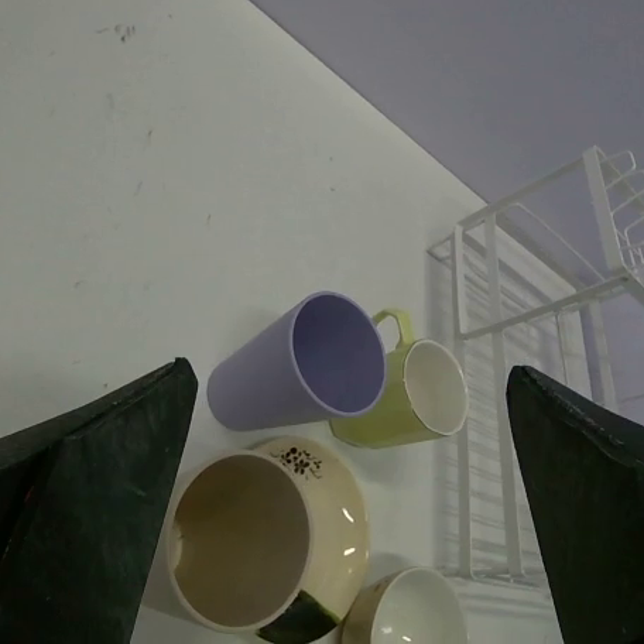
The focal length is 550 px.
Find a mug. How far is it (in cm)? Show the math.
Pixel: (439, 397)
Opposite edges: (387, 445), (430, 341)
Apparent size = √((430 − 387)² + (445 − 341)²) = 113 px
Actual size ≈ 9.7 cm
Distance = focal length × actual size ÷ apparent size = 550 × 9.7 ÷ 113 = 47.2 cm
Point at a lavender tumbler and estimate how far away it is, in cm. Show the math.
Pixel: (314, 367)
Opposite edges: (214, 370), (384, 348)
Apparent size = √((384 − 214)² + (370 − 348)²) = 171 px
Actual size ≈ 13.3 cm
Distance = focal length × actual size ÷ apparent size = 550 × 13.3 ÷ 171 = 42.8 cm
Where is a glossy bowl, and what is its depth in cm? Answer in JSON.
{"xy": [411, 605], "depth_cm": 48.7}
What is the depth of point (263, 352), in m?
0.370
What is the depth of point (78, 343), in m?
0.378
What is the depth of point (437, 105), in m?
0.757
